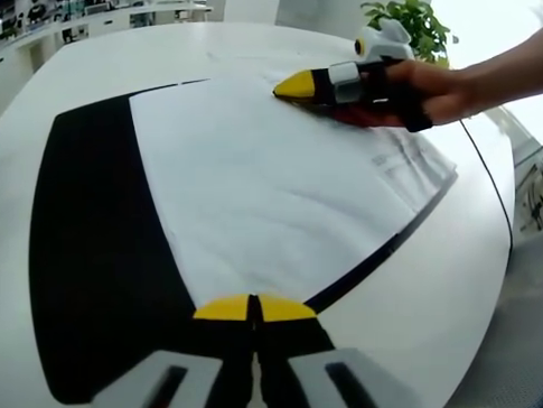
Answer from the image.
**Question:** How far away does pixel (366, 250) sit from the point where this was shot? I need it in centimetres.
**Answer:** Approx. 15.8 cm

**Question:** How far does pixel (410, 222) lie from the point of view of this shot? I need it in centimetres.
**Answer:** Approx. 18.3 cm

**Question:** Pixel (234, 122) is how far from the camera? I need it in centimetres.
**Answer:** Approx. 22.9 cm

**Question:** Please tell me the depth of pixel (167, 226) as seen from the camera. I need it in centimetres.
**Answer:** Approx. 14.2 cm

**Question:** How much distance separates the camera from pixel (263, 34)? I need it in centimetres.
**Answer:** Approx. 66.3 cm

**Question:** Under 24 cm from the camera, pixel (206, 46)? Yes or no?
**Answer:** No

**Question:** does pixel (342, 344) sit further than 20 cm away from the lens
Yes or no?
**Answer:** No

